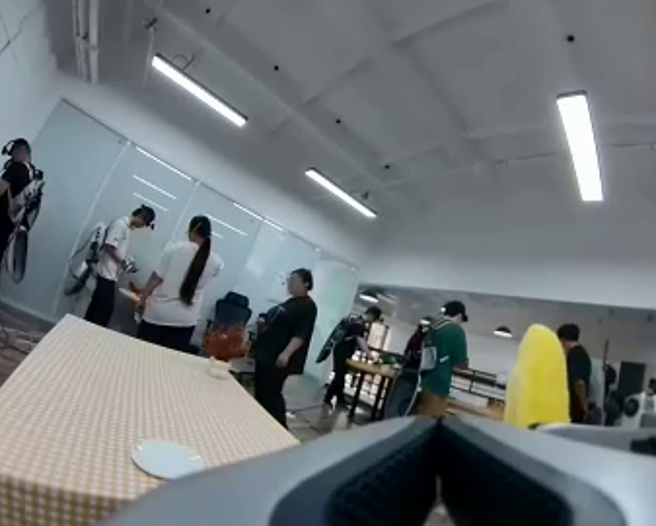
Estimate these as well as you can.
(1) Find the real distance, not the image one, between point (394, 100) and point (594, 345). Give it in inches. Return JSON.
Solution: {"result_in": 249}
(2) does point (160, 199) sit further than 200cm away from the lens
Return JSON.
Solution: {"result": true}
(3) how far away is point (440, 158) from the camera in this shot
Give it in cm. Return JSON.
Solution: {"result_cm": 380}
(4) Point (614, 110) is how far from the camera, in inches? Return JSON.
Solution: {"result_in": 68}
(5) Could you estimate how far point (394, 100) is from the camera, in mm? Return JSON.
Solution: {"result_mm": 3211}
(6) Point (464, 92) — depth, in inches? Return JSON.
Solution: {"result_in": 103}
